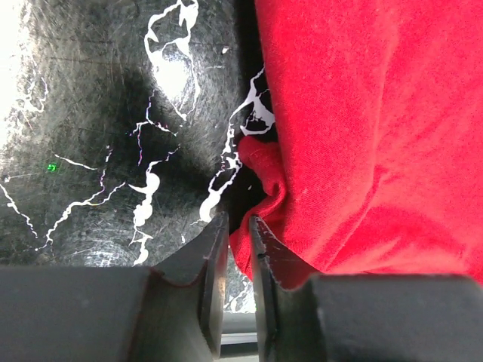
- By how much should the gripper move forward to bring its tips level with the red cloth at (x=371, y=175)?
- 2.3 centimetres
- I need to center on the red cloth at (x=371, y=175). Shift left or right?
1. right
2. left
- 1
